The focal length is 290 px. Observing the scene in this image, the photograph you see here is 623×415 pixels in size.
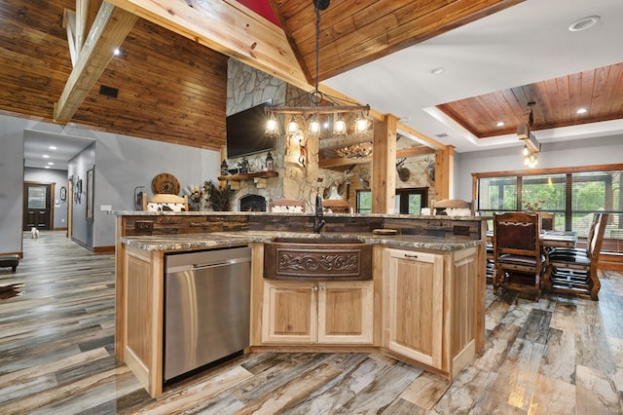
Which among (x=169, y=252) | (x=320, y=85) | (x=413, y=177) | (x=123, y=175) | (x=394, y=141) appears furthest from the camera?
(x=413, y=177)

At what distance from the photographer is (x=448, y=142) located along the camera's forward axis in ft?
20.0

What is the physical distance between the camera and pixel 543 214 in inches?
209

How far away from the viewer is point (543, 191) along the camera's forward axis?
6.30 m

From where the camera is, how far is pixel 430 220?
246cm

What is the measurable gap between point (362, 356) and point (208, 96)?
23.0 ft

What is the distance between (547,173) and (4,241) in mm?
10775

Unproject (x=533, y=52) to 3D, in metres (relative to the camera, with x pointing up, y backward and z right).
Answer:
(1.36, -2.57, 1.95)

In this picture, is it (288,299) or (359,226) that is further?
(359,226)

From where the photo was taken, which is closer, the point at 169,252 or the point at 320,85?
the point at 169,252

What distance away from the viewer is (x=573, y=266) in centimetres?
368

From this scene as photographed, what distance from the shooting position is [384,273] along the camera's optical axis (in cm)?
212

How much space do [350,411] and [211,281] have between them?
110 centimetres

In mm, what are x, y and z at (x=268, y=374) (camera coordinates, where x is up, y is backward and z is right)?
(-1092, -1917, -283)

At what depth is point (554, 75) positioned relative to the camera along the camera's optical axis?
2.94 metres

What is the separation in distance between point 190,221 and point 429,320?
1.90 metres

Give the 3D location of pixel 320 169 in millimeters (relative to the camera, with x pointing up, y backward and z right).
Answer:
(1193, -9328, 294)

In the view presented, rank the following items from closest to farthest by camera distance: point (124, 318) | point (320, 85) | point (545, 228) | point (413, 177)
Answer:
point (124, 318), point (320, 85), point (545, 228), point (413, 177)

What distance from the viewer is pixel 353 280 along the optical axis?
6.77ft

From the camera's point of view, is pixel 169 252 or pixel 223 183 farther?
pixel 223 183

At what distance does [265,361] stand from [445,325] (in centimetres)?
124

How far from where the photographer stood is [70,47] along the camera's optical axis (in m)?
4.21

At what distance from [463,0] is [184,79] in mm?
6027
